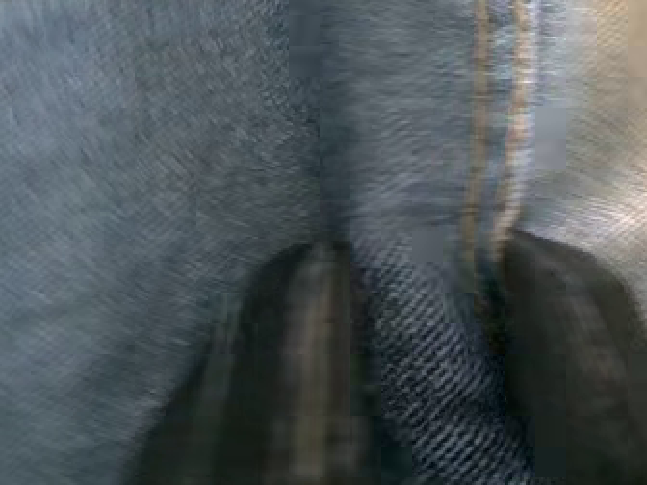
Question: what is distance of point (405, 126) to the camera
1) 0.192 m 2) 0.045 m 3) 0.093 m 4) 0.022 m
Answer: 3) 0.093 m

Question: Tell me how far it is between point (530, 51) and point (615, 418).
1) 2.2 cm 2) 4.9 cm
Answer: 2) 4.9 cm

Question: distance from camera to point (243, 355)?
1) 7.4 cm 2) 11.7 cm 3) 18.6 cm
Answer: 1) 7.4 cm

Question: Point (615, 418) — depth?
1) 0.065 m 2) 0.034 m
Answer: 1) 0.065 m

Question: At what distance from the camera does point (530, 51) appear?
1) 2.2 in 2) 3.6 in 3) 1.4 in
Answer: 2) 3.6 in

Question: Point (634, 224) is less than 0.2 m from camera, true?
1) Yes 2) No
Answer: 1) Yes

